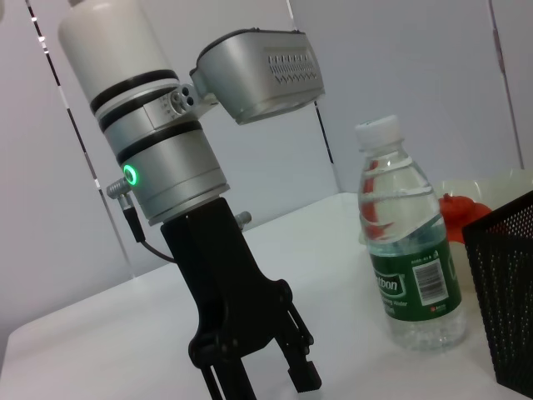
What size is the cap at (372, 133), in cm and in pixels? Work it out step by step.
True size ≈ 2.9 cm
Edges: (358, 138), (398, 127)
Size in the image = sqrt((398 - 358)^2 + (138 - 127)^2) = 41 px
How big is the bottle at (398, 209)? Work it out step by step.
True size ≈ 17.8 cm
Edges: (374, 121), (436, 348)
Size in the image = sqrt((436 - 374)^2 + (348 - 121)^2) = 235 px
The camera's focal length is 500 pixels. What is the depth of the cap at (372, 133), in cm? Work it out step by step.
Depth = focal length * true size / size in the image = 500 * 2.9 / 41 = 35.4 cm
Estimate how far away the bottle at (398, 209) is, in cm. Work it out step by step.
Depth = focal length * true size / size in the image = 500 * 17.8 / 235 = 37.9 cm
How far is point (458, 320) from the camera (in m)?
0.386
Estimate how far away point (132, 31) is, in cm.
29.5
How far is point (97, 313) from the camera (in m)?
0.706
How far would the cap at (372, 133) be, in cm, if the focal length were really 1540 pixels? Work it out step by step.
Depth = focal length * true size / size in the image = 1540 * 2.9 / 41 = 108.9 cm
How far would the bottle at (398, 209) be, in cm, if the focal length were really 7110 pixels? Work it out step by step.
Depth = focal length * true size / size in the image = 7110 * 17.8 / 235 = 538.5 cm
